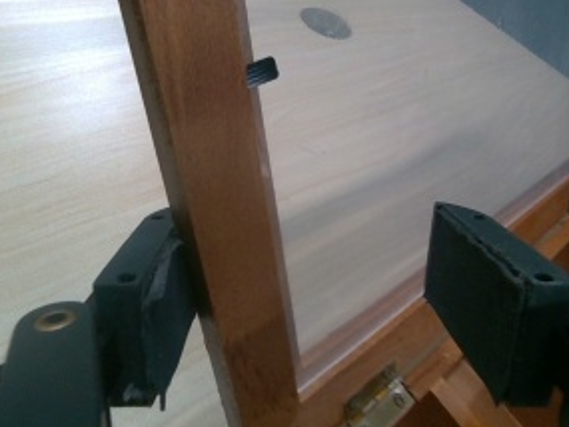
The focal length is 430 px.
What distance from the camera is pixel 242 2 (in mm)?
71

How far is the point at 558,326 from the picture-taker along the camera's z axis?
68 millimetres

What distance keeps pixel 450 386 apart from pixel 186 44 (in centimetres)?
11.9

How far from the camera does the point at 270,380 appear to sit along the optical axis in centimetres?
9.3

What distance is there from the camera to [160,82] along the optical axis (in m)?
0.065

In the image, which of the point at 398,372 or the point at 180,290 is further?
the point at 398,372

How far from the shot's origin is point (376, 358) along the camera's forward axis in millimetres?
122

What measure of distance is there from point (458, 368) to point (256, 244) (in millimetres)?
92

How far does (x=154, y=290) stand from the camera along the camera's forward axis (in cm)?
7.2

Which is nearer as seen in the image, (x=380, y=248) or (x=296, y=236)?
(x=296, y=236)

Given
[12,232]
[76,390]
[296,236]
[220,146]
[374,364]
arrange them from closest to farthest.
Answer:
1. [76,390]
2. [220,146]
3. [296,236]
4. [374,364]
5. [12,232]

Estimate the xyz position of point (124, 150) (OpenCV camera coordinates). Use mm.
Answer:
(-85, -33, 227)

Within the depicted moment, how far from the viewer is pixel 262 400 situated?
0.303 ft

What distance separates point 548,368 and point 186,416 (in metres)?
0.129

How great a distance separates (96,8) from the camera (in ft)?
0.968

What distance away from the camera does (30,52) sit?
0.249 metres

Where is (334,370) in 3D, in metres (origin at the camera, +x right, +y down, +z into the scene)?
(0.012, 0.039, 0.109)

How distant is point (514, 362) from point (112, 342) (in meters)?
0.064

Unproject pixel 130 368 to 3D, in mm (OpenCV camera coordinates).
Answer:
(-25, 25, 69)

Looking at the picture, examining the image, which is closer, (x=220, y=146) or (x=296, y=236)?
(x=220, y=146)

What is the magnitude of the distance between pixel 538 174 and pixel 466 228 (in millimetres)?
143

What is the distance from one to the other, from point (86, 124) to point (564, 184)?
24.8cm

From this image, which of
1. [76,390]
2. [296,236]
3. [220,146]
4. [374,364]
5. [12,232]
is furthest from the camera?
[12,232]
